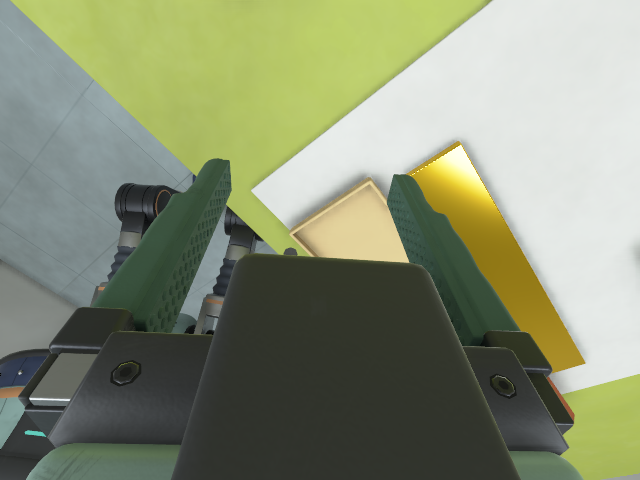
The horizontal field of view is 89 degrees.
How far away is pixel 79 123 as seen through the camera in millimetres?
1187

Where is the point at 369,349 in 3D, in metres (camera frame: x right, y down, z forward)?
(0.006, 0.013, 0.038)

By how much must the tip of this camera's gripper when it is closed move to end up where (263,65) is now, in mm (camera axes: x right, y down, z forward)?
(-62, -174, 213)

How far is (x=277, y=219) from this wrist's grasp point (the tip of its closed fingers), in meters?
0.341

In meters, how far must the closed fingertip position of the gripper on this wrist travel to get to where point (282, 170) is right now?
0.294

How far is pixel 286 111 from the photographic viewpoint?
1.337 ft

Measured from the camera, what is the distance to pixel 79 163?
1281 mm

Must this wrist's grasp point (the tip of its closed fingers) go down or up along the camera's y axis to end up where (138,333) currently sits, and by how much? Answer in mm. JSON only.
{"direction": "down", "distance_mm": 47}

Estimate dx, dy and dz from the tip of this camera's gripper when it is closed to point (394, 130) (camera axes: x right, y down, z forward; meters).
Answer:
(0.097, -0.107, 0.241)

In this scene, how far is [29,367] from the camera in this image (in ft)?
1.588

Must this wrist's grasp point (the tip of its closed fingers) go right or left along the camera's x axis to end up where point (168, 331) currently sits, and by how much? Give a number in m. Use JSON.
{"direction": "left", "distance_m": 0.038}

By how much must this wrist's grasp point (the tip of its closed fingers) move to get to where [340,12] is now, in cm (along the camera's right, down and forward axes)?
(2.6, -21.1, 17.9)

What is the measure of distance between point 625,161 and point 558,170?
7.7 centimetres

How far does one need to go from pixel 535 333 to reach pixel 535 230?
224mm

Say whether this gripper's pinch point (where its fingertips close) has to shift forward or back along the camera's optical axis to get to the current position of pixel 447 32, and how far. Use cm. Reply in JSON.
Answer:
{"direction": "forward", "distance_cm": 18.3}

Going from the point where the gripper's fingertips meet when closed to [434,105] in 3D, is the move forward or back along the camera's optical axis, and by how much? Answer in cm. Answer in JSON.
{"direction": "forward", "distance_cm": 22.1}

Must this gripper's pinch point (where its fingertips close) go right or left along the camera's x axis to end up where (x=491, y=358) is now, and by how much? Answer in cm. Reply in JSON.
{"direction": "right", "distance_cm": 3.9}

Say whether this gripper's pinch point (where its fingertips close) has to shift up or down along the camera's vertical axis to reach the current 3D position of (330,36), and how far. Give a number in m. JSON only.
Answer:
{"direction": "up", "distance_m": 0.194}

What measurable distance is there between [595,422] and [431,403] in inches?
41.86

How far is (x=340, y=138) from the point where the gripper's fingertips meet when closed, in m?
0.273
